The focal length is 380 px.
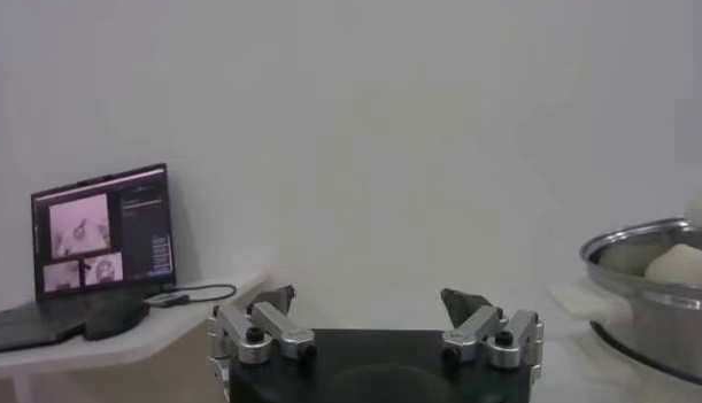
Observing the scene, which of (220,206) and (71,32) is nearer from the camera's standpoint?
(220,206)

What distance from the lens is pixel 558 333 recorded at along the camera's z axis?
64.9 cm

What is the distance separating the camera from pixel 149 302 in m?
0.624

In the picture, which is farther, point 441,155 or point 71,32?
point 71,32

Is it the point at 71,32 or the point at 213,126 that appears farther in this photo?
the point at 71,32

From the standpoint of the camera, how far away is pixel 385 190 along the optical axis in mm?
714

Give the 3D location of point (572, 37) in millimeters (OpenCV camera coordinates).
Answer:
(376, -278, 631)

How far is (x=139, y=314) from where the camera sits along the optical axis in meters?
0.560

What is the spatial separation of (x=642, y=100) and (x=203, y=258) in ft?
2.836

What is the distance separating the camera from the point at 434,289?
69.8cm

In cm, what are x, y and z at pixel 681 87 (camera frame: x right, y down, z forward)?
(52.8, -18.1, 59.3)

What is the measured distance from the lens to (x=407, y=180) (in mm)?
704

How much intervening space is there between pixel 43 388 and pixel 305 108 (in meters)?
0.935

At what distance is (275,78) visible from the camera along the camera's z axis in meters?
0.759

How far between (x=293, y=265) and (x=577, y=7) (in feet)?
2.253

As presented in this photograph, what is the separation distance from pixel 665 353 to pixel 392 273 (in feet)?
1.501

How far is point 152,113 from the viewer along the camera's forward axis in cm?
82.7

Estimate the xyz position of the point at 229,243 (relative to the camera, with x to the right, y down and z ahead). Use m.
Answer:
(-0.254, 0.089, 0.791)

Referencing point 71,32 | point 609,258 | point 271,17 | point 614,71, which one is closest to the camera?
point 609,258

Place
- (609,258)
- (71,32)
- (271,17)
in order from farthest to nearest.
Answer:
(71,32) → (271,17) → (609,258)

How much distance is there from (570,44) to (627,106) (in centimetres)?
14.0

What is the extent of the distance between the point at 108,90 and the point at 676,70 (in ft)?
3.606

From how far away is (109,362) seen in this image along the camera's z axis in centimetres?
44.5
